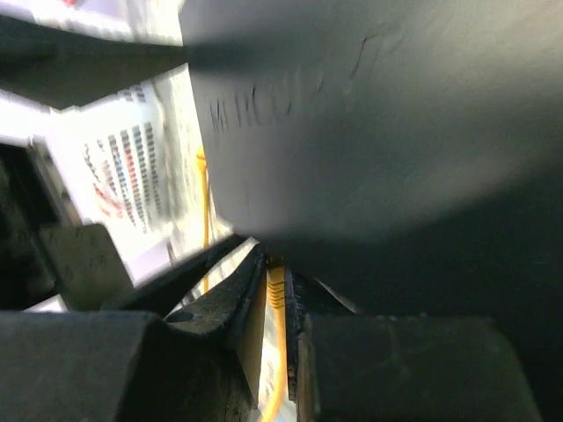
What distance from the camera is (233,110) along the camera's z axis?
121 mm

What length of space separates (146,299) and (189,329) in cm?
9.9

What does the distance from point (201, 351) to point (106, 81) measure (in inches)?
5.94

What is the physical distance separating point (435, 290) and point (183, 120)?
0.30 meters

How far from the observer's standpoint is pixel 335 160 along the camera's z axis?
0.256 feet

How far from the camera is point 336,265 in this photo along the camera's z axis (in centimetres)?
9.0

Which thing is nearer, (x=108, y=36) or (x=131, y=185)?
(x=108, y=36)

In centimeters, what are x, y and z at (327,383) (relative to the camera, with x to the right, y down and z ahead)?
(0.3, 1.5, 3.0)

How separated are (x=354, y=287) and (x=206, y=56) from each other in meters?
0.10

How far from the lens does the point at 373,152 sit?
6.7cm

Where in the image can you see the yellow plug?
(275,294)

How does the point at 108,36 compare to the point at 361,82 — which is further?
the point at 108,36

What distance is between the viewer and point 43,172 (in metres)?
0.17

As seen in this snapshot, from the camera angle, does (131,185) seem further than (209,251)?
Yes

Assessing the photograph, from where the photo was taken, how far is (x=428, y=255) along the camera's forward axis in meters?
0.06

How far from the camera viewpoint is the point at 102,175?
1.268 ft

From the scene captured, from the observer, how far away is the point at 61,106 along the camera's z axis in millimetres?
161

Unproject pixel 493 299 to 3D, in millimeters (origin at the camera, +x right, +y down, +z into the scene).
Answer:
(32, 14, 54)
